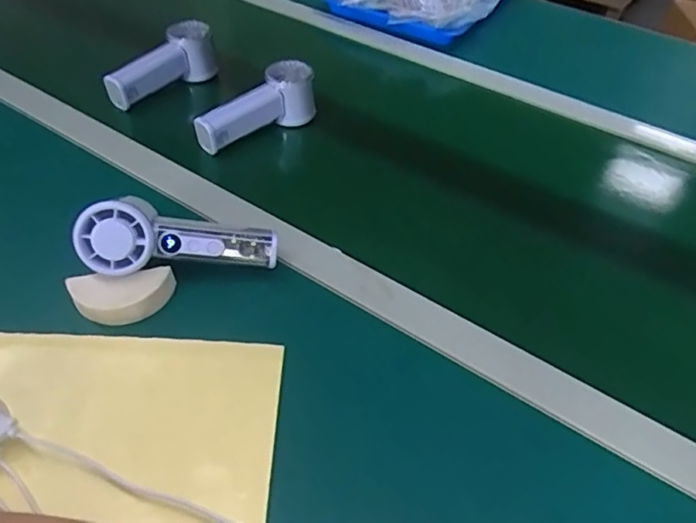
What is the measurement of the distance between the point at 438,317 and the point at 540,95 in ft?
1.77

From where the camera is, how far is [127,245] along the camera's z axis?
42.1cm

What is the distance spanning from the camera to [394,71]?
0.80 metres

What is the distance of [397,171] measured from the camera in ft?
2.62

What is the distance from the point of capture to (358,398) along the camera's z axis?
42.6cm

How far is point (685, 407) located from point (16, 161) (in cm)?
109.4

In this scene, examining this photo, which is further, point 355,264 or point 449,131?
point 449,131

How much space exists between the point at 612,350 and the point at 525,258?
226mm

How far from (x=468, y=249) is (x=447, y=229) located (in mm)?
53

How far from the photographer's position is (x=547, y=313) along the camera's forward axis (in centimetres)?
93.2

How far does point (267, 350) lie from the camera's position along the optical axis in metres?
0.41

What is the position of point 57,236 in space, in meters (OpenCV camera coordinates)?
(-0.455, -0.039, 0.850)

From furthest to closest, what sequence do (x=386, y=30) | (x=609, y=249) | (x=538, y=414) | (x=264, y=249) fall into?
(x=609, y=249)
(x=386, y=30)
(x=264, y=249)
(x=538, y=414)

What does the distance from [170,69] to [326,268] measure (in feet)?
1.12

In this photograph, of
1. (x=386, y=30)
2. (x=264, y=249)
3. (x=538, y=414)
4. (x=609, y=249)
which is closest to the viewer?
(x=538, y=414)

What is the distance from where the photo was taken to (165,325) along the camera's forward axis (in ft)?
1.41

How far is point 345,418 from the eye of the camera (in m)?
0.42

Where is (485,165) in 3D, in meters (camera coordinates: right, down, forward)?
(0.209, -0.147, 0.827)

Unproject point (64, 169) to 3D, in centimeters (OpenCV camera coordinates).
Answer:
(-37.3, -12.1, 71.4)

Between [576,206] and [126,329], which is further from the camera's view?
[576,206]

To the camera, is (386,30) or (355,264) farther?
(386,30)

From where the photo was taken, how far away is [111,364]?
0.40m

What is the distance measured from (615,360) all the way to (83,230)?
862 mm
